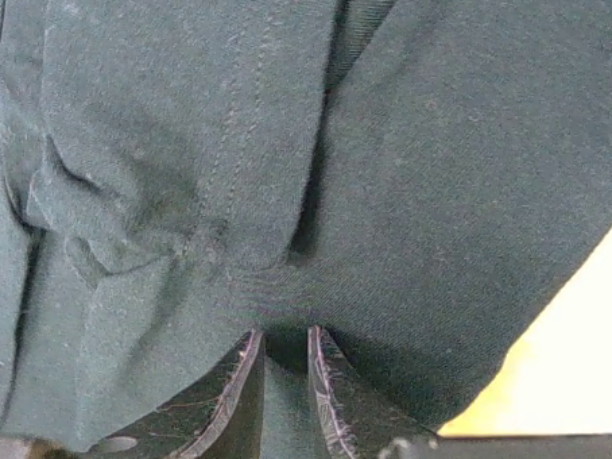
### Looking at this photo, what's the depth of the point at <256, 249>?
5.5 inches

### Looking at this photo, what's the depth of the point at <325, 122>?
5.2 inches

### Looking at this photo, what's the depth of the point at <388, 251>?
5.1 inches

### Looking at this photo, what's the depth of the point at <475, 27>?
4.6 inches

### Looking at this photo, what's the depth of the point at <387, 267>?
5.1 inches

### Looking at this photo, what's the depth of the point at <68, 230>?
6.7 inches

